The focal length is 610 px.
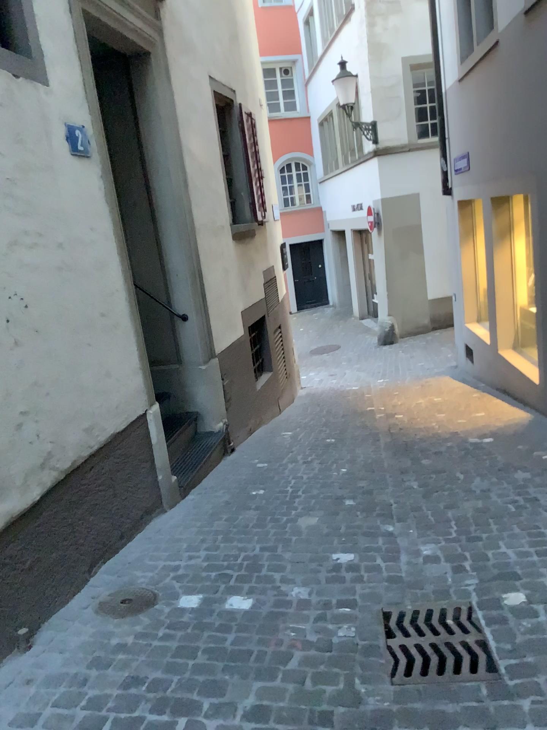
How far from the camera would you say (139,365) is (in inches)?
145

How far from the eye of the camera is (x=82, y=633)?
8.02 feet

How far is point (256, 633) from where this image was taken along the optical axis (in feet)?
7.83

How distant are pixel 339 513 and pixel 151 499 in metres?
1.16

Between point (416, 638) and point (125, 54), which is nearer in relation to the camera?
point (416, 638)

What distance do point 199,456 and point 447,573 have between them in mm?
2391

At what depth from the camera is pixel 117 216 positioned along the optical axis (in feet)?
12.0

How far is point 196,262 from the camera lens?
4969mm

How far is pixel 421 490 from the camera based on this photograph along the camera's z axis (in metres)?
3.90

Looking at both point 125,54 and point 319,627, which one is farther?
point 125,54

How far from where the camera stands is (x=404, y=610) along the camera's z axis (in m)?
2.47

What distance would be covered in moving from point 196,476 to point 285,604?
6.47ft

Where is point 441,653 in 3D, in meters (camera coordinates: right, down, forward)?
(0.61, 1.06, 2.17)

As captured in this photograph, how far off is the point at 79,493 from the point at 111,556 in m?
0.45

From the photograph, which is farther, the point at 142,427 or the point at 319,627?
the point at 142,427

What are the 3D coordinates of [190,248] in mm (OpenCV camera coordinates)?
(-658, -881, 4902)

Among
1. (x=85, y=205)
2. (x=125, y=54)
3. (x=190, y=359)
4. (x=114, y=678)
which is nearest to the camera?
(x=114, y=678)

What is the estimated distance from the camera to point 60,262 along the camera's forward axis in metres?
2.91

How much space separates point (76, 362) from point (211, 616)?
4.43ft

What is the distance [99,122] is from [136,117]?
1.14 meters

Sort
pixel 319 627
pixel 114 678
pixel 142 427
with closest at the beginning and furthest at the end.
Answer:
pixel 114 678
pixel 319 627
pixel 142 427

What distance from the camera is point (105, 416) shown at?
322cm

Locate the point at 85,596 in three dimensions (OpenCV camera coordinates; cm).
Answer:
(-85, 109, 276)
